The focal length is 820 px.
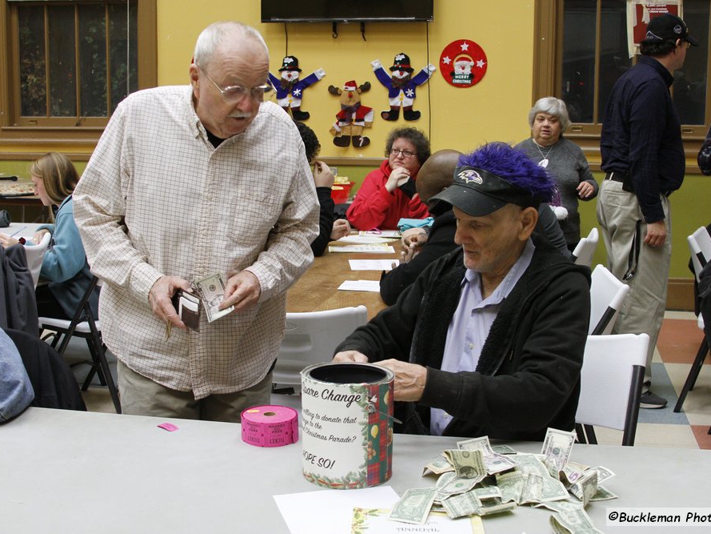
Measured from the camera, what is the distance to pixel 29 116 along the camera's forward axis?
24.6 feet

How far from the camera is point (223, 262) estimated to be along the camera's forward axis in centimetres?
208

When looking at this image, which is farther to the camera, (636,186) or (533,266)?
(636,186)

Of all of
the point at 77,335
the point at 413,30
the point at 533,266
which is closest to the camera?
the point at 533,266

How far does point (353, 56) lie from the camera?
6.87 m

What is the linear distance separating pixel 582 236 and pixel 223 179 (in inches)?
196

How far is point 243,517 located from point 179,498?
133 millimetres

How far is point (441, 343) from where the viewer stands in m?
1.93

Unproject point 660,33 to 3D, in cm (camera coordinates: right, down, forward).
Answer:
(163, -125, 438)

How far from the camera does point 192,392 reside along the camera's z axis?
217 centimetres

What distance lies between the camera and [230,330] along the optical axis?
84.1 inches

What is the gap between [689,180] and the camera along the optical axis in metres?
6.46

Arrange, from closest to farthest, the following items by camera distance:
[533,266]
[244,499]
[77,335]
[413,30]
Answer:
[244,499] < [533,266] < [77,335] < [413,30]

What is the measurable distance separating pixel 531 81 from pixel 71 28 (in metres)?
4.05

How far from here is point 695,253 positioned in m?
4.34

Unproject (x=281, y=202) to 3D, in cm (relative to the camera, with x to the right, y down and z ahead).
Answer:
(-19, -17, 215)

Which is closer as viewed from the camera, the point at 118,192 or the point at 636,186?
the point at 118,192

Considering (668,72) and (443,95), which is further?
(443,95)

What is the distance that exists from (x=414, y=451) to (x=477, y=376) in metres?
0.19

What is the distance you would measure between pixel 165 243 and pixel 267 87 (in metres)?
0.47

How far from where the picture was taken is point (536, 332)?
1.72 meters

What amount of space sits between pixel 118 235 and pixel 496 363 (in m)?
1.00

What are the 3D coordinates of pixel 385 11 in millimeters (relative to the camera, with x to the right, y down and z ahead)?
(240, -2071, 6673)
